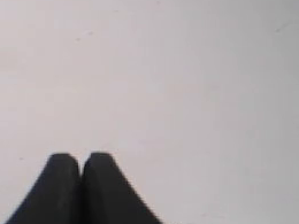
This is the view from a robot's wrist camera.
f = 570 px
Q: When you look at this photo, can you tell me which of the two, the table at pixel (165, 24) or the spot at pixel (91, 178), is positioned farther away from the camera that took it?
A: the table at pixel (165, 24)
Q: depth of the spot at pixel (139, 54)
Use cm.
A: 48.2 centimeters
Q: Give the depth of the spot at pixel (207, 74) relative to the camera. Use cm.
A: 46.1 centimeters
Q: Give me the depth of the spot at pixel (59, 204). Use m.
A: 0.093 meters
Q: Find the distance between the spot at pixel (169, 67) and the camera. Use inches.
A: 18.5 inches
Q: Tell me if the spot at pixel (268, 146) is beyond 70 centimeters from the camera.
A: nope
